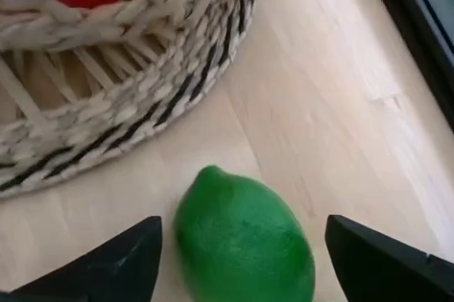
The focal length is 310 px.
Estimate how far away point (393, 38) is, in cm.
22.4
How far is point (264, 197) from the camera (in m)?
0.11
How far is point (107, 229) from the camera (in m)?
0.13
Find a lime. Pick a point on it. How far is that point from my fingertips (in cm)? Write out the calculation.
Where the fingertips would meet: at (243, 227), depth ~ 10.9 cm
Lime: at (240, 251), depth ~ 10.2 cm
Ahead = object depth - fingertip depth = 10.2 - 10.9 = -0.7 cm
Right of the fingertips ~ -0.2 cm
Down from the fingertips ~ 0.7 cm
Straight-line distance = sqrt(ahead**2 + right**2 + down**2) = sqrt((-0.7)**2 + (-0.2)**2 + 0.7**2) = 1.0 cm
